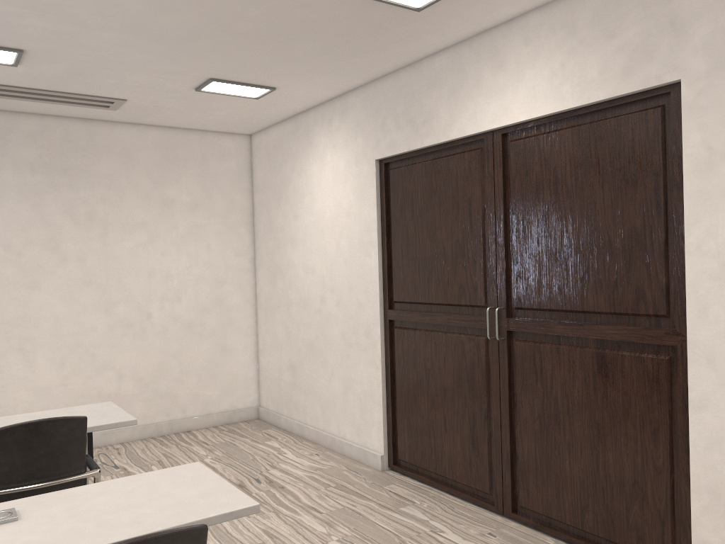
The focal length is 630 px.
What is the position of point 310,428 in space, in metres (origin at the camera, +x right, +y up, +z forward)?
(-0.46, -1.39, 5.59)

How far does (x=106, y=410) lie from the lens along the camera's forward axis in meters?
3.53

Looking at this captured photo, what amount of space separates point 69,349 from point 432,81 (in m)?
3.84

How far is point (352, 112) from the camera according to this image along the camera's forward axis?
4.94 metres

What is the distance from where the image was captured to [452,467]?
4.18 m

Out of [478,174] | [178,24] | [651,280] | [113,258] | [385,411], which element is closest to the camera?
[651,280]

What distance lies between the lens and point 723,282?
8.74 ft

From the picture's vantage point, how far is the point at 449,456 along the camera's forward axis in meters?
4.19

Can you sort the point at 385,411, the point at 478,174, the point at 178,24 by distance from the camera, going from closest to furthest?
the point at 178,24 < the point at 478,174 < the point at 385,411

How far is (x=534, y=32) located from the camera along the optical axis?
3.44 meters

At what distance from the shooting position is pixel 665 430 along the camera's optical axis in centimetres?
295

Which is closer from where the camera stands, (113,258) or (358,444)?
(358,444)

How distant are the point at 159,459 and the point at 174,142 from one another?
2.92 metres

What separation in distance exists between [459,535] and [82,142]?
4496 millimetres

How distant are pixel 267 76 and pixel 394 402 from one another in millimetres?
2564

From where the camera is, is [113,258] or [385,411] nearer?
[385,411]

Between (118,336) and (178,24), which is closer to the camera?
(178,24)

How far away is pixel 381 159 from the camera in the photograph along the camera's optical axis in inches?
184

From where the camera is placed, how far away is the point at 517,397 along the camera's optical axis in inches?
145

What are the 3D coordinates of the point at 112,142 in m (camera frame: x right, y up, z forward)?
(-2.28, 1.18, 5.71)

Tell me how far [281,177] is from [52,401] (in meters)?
2.82

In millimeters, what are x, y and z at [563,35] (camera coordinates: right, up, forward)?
(1052, 1243, 3291)

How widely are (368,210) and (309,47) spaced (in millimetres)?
1322
